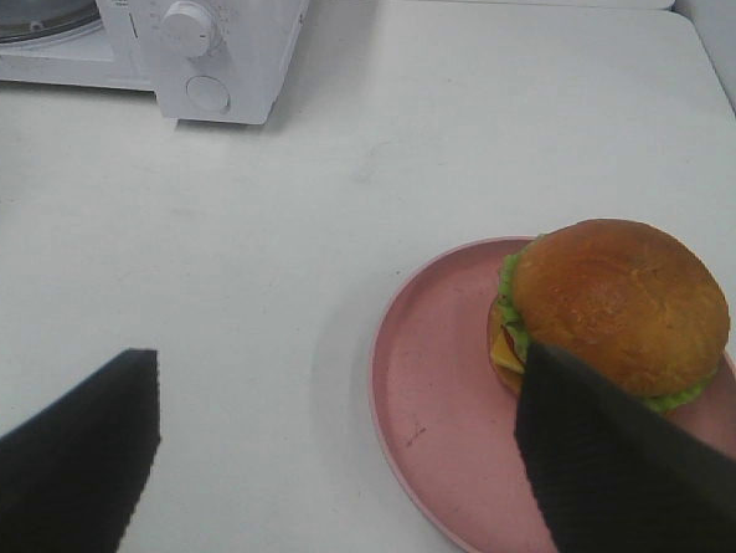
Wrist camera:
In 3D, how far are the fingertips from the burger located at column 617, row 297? approx. 23 cm
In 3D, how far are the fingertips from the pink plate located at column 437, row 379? approx. 28 cm
